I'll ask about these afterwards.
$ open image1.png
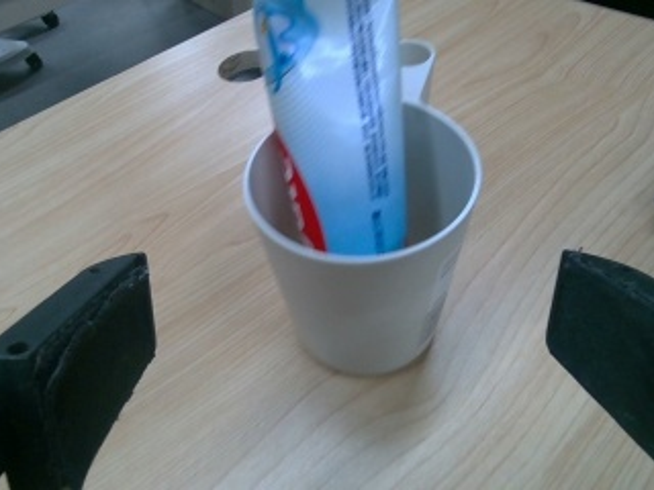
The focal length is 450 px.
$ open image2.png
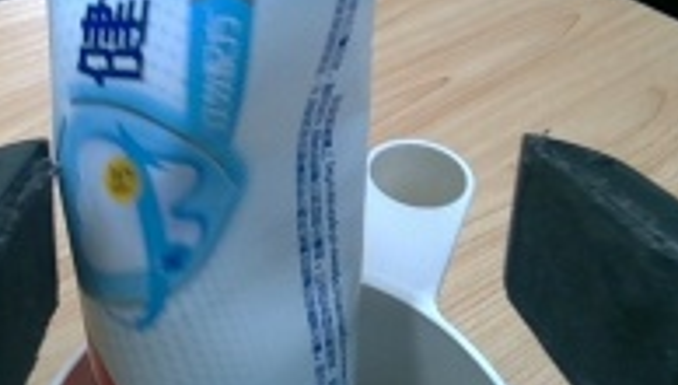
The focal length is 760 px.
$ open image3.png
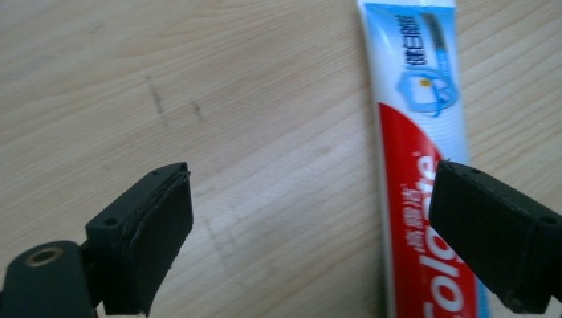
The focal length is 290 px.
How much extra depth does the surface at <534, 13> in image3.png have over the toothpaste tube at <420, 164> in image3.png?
0.043 m farther.
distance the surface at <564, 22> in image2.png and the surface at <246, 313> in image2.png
I'd say 0.346 m.
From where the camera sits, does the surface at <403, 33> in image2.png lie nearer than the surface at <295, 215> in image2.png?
Nope
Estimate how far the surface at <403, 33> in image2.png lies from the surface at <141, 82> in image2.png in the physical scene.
Around 0.306 m.
